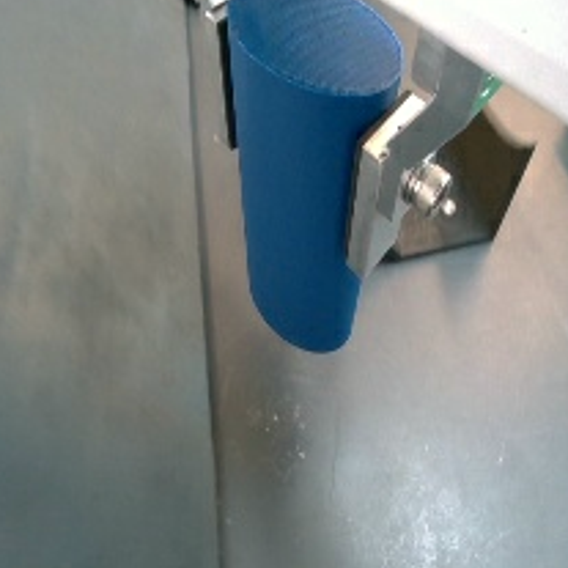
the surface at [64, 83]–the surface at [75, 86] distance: 8 mm
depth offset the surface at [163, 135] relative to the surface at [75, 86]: 49 mm
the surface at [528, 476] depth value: 258 mm
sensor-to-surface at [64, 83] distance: 294 mm
